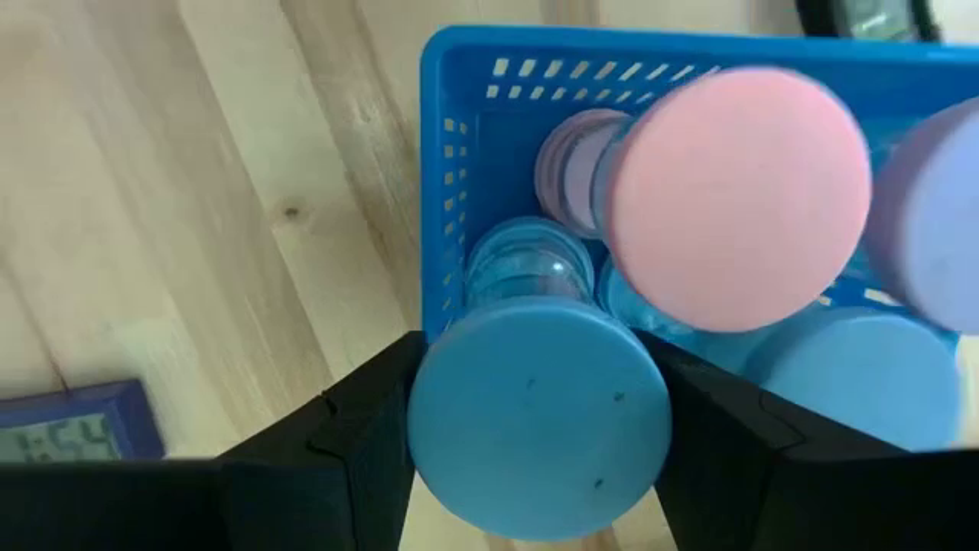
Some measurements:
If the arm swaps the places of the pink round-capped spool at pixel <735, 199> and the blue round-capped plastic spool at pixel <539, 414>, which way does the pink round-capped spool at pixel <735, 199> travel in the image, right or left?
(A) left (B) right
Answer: A
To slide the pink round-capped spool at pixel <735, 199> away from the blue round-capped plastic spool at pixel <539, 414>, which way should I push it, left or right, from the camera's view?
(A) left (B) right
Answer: B
